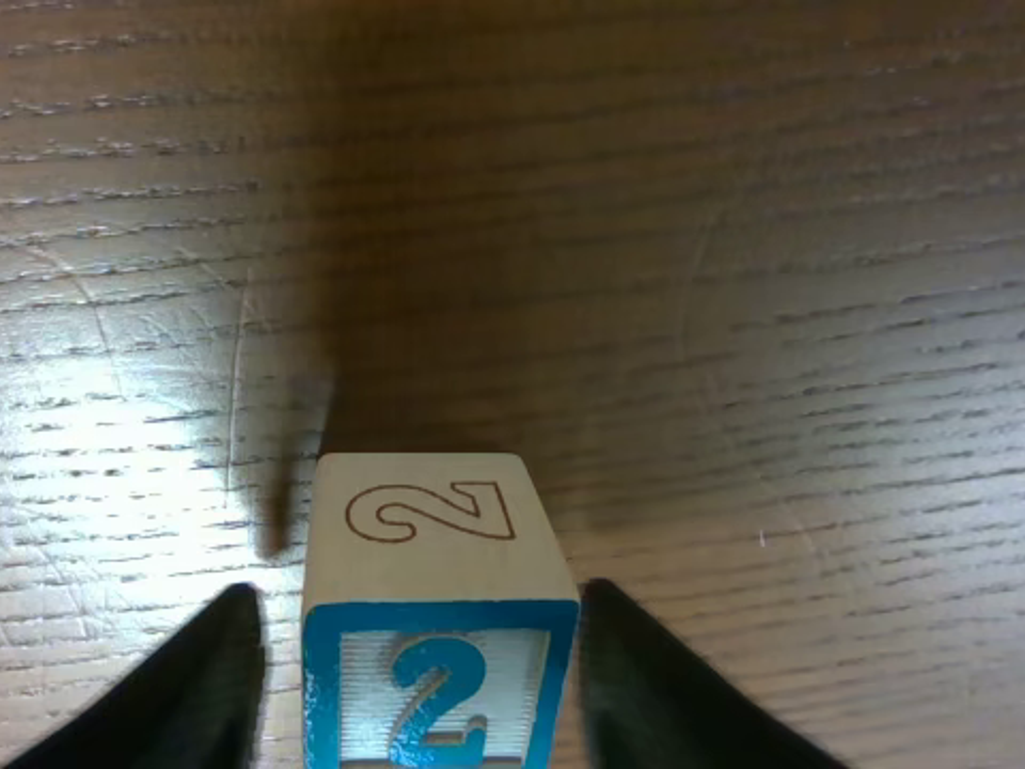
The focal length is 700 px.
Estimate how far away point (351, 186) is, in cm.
8.4
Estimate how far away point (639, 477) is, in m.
0.104
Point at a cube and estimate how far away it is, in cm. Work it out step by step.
Location: (440, 586)
Edges: (304, 610), (577, 610)
Span in pixels = 577 - 304 = 273 px
True span ≈ 2.9 cm
Distance = focal length × true span / span in pixels = 700 × 2.9 / 273 = 7.4 cm
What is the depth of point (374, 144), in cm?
8.2
